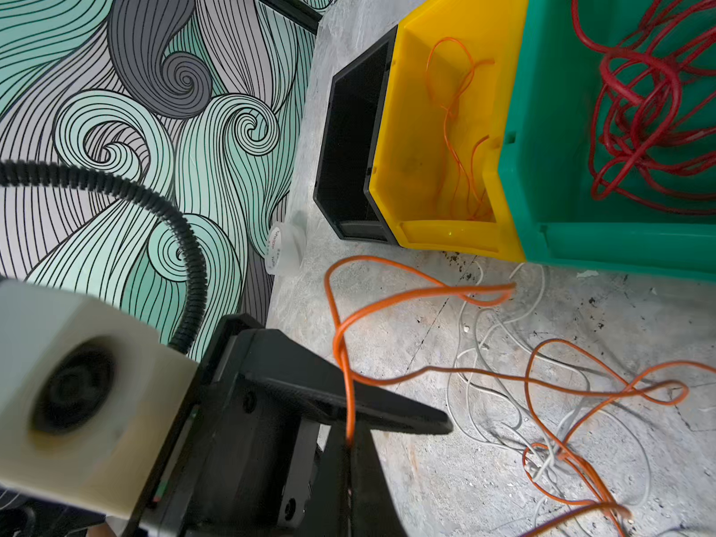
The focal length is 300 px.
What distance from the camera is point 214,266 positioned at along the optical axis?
2.188ft

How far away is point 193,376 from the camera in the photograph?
0.124 meters

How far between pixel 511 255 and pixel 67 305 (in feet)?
0.708

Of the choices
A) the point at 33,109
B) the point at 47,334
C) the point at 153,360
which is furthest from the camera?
the point at 33,109

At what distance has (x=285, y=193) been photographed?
732 millimetres

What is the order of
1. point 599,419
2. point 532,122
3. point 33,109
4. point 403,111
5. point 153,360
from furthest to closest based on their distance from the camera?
point 33,109 > point 403,111 > point 599,419 > point 532,122 > point 153,360

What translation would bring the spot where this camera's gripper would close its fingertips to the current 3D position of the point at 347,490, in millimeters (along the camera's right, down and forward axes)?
(2, 0, -23)

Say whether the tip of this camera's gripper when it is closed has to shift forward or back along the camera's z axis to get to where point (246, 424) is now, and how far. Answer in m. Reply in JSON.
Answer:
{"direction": "forward", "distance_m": 0.023}

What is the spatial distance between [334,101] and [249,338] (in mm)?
320

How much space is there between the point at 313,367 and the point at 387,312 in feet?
0.784

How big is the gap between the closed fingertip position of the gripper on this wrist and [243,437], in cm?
4.7

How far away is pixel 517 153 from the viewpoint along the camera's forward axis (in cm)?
15.9

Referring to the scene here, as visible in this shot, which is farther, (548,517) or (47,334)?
(548,517)

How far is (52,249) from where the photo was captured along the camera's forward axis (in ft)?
1.695

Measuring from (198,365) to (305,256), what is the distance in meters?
0.428

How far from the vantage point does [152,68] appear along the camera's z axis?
0.554 metres

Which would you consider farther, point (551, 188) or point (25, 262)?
point (25, 262)

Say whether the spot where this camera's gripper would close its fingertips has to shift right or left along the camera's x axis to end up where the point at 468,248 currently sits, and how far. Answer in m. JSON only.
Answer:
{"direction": "right", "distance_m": 0.087}

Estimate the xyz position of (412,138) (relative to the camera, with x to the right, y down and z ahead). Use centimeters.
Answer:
(5.0, -11.1, 27.5)

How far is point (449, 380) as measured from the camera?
0.270 meters

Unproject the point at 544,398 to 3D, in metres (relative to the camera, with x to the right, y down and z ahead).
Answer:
(0.125, 0.082, 0.208)

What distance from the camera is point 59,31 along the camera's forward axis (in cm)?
47.8

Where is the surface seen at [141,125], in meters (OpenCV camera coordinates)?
(-0.412, -0.255, 0.558)

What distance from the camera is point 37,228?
19.73 inches

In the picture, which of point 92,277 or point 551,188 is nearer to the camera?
point 551,188

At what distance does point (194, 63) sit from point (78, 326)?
28.10 inches

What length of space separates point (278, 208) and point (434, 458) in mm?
599
